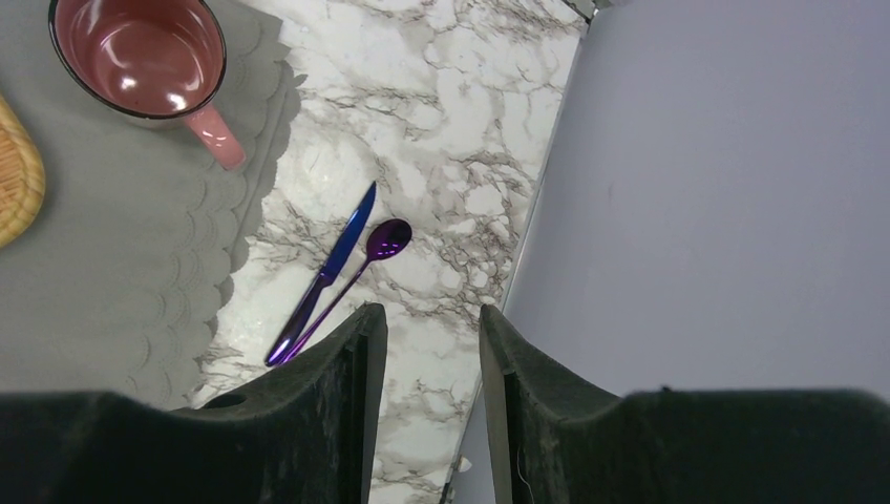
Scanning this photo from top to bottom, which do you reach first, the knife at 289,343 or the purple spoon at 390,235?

The purple spoon.

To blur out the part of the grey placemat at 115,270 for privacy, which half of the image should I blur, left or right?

Left.

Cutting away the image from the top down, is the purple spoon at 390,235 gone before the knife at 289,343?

Yes.

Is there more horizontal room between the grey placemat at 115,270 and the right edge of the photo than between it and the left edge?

Yes.

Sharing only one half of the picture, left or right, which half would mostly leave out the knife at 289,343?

Right.

